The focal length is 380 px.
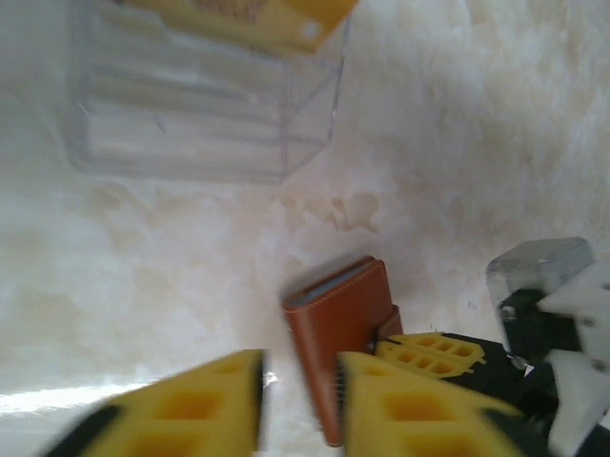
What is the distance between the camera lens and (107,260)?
0.563 ft

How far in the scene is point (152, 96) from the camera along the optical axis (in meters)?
0.173

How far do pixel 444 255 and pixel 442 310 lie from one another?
4.6 cm

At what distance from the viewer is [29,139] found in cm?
15.1

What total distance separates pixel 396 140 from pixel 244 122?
11.5cm

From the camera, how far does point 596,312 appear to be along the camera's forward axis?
11.2cm

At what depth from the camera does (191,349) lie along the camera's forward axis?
19.7 cm

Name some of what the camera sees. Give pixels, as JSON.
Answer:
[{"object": "clear box", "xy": [192, 133]}]

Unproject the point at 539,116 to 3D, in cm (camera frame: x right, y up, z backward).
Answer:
(23.3, 11.1, -35.9)

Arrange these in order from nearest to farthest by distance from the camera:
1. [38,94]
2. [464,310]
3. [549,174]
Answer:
[38,94], [464,310], [549,174]

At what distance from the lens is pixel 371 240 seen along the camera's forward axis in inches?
10.14

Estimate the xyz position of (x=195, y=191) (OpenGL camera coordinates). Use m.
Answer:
(-0.052, 0.020, -0.190)

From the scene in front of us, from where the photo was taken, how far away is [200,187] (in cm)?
19.1

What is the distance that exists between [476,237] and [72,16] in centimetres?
31.4

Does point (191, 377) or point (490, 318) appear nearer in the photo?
point (191, 377)

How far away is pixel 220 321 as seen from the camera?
0.671 feet

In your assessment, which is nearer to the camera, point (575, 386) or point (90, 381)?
point (575, 386)

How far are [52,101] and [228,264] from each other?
0.108 metres
